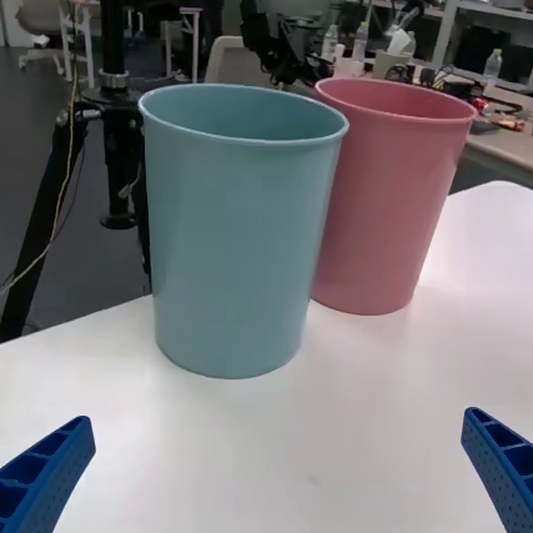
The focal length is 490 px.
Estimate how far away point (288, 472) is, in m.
0.370
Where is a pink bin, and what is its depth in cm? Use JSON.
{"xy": [391, 199], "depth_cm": 47.0}
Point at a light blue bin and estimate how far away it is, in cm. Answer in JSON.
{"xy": [234, 224], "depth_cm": 35.5}
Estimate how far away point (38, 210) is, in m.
0.762
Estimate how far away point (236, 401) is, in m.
0.428
